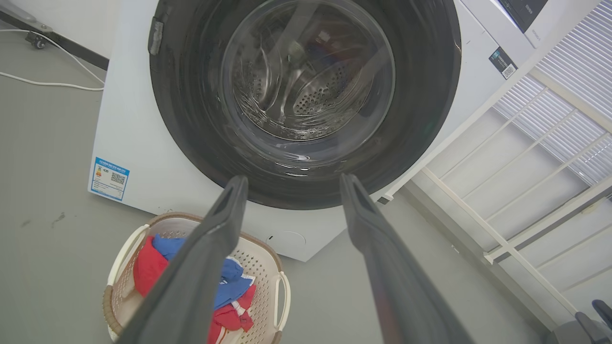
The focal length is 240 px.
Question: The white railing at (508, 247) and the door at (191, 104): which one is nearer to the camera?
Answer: Closer: the door

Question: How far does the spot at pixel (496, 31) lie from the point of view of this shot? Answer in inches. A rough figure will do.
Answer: Close to 15 inches.

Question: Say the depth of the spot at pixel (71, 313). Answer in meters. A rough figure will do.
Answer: Close to 0.38 meters.

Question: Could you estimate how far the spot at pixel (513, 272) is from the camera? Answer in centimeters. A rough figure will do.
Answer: Maybe 160 centimeters.

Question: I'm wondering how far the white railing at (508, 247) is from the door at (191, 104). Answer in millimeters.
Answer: I'd say 2095 millimeters.

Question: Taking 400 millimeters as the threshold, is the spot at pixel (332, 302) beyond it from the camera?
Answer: yes

